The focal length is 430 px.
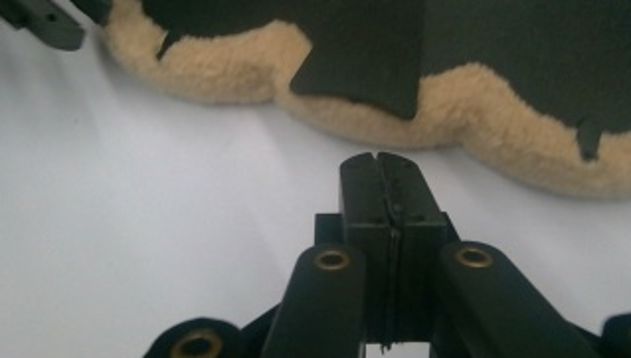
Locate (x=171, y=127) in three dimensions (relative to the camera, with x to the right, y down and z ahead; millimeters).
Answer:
(-67, -24, 205)

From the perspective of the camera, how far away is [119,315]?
0.565 ft

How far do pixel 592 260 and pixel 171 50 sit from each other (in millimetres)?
199

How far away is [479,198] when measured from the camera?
0.182 meters

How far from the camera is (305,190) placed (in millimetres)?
188

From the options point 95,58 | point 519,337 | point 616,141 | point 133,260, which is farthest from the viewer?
point 95,58

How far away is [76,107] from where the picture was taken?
0.696ft

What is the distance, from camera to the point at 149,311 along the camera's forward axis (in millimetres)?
172

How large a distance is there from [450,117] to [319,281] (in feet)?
0.383

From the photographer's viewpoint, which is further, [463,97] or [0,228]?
[0,228]

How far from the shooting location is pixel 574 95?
0.165m

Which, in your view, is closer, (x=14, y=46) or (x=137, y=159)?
(x=137, y=159)

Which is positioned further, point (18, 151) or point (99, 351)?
point (18, 151)

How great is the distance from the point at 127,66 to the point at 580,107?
0.196 meters

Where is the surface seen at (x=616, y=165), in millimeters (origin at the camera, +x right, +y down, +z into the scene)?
(113, -5, 155)

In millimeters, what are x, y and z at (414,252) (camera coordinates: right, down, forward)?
(18, 13, 78)

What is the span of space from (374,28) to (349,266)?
5.59 inches

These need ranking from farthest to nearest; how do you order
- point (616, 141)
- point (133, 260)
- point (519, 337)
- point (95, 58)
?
point (95, 58) > point (133, 260) > point (616, 141) > point (519, 337)

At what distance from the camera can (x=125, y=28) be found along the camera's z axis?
199 millimetres

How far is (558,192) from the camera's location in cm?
18.1

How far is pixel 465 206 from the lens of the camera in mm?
181

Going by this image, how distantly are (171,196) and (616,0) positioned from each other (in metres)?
0.218

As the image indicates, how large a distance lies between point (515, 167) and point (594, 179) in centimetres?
2.8
